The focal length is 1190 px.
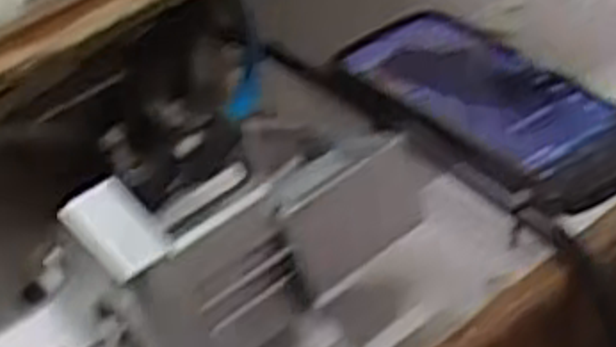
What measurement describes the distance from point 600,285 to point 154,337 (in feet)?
0.719

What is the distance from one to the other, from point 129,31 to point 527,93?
25.3 centimetres

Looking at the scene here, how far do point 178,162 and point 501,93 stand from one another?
241mm

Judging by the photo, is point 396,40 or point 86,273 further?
point 396,40

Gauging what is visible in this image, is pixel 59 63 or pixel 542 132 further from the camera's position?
pixel 542 132

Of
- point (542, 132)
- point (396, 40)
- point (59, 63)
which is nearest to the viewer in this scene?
point (59, 63)

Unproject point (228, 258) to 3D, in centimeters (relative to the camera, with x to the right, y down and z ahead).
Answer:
(-2.8, 3.0, 41.8)

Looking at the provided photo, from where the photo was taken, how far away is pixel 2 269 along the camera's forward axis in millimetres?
519

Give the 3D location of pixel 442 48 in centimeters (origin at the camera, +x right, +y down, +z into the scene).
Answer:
(7.4, -6.9, 66.7)

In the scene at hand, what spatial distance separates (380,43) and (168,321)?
298 millimetres

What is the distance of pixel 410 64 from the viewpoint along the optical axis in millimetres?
653

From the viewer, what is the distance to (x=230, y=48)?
0.623m

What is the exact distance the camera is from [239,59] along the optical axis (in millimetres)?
638

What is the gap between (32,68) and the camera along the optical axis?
41.2cm

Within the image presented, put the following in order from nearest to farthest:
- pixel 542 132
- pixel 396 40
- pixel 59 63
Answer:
pixel 59 63, pixel 542 132, pixel 396 40

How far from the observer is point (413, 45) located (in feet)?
2.203

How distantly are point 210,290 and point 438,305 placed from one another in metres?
0.139

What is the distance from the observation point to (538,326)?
511mm

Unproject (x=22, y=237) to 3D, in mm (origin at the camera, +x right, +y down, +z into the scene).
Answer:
(-124, 28, 506)

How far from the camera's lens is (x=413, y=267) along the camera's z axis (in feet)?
1.750

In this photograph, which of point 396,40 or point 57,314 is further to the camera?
point 396,40

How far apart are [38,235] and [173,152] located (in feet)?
0.359

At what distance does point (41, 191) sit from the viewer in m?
0.477
